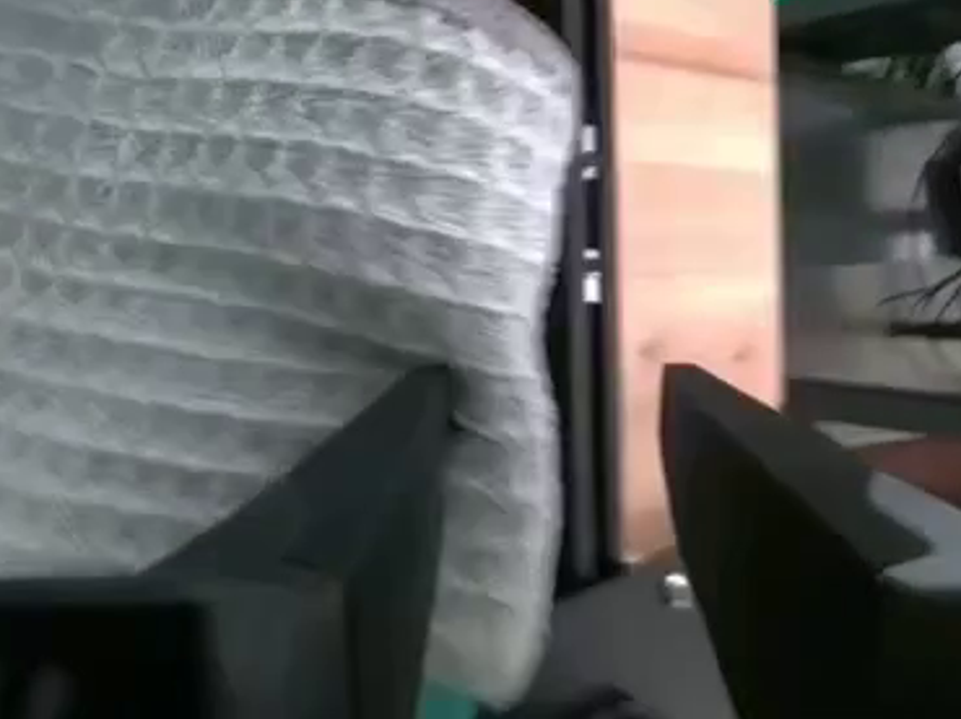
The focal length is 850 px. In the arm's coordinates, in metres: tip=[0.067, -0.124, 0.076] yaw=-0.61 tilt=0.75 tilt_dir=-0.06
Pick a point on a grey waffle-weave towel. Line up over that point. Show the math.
Grey waffle-weave towel: pixel (29, 281)
Spot straight below the gripper: (506, 390)
Gap right in the image ≈ -0.049 m
Gap up in the image ≈ 0.014 m
Image right, in the arm's axes = (cos(yaw), sin(yaw)) = (cos(-0.61), sin(-0.61)) = (0.820, -0.573)
Image up, in the arm's axes = (-sin(yaw), cos(yaw)) = (0.573, 0.820)
Move = gap right × image right + gap up × image up = -0.049 × (0.820, -0.573) + 0.014 × (0.573, 0.820) = (-0.032, 0.040) m
New position = tip + move = (0.067, -0.124) + (-0.032, 0.040) = (0.035, -0.084) m
Distance to move = √((-0.032)² + 0.040²) = 0.051 m
Already lined up (within 0.02 m)? 0.051 ≥ 0.02, so no
